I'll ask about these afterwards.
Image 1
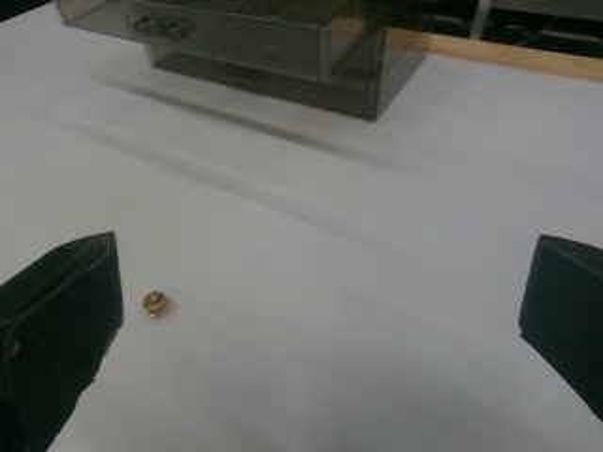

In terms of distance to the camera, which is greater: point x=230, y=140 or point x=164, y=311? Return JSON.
{"result": "point x=230, y=140"}
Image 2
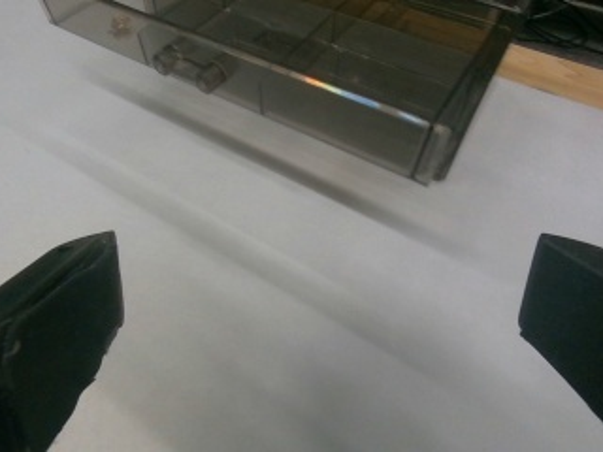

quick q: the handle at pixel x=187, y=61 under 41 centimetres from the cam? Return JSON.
{"result": true}
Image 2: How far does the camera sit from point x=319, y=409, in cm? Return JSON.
{"result_cm": 18}
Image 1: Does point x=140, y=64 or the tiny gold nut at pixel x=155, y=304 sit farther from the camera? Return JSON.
{"result": "point x=140, y=64"}
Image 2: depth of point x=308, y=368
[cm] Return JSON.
{"result_cm": 19}
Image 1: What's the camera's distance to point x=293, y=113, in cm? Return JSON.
{"result_cm": 33}
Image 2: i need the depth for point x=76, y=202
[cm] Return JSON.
{"result_cm": 24}
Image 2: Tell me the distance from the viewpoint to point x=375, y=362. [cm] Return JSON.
{"result_cm": 19}
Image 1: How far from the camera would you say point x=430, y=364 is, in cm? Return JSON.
{"result_cm": 18}
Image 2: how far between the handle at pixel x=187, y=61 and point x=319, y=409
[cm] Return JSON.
{"result_cm": 17}
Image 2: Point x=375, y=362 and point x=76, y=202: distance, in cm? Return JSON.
{"result_cm": 19}
